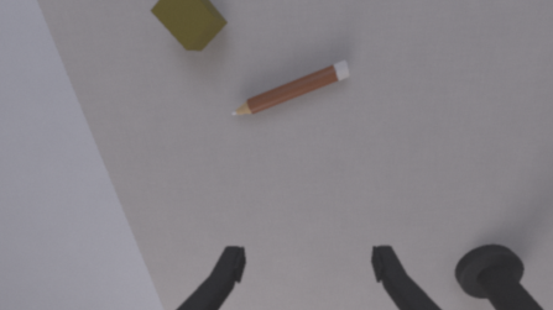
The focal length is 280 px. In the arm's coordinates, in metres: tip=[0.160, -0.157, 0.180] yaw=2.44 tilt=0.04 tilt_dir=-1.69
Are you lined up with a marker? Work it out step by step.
Marker: pixel (295, 88)
Where the gripper would land: (312, 139)
Offset right in the image ≈ -0.018 m
Offset up in the image ≈ 0.060 m
Image right, in the arm's axes = (cos(yaw), sin(yaw)) = (cos(2.44), sin(2.44)) = (-0.764, 0.645)
Image up, in the arm's axes = (-sin(yaw), cos(yaw)) = (-0.645, -0.764)
Move = offset right * image right + offset up * image up = -0.018 * (-0.764, 0.645) + 0.060 * (-0.645, -0.764) = (-0.025, -0.057) m
Goal = tip + move = (0.160, -0.157) + (-0.025, -0.057) = (0.135, -0.214) m
Length of the move = sqrt((-0.025)^2 + (-0.057)^2) = 0.062 m
Lined up (within 0.02 m)? 0.062 >= 0.02, so no
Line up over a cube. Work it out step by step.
Cube: pixel (188, 15)
Where the gripper would land: (312, 139)
Offset right in the image ≈ -0.110 m
Offset up in the image ≈ 0.124 m
Image right, in the arm's axes = (cos(yaw), sin(yaw)) = (cos(2.44), sin(2.44)) = (-0.764, 0.645)
Image up, in the arm's axes = (-sin(yaw), cos(yaw)) = (-0.645, -0.764)
Move = offset right * image right + offset up * image up = -0.110 * (-0.764, 0.645) + 0.124 * (-0.645, -0.764) = (0.004, -0.166) m
Goal = tip + move = (0.160, -0.157) + (0.004, -0.166) = (0.164, -0.323) m
Length of the move = sqrt(0.004^2 + (-0.166)^2) = 0.166 m
Lined up before the move (within 0.02 m)? 0.166 >= 0.02, so no
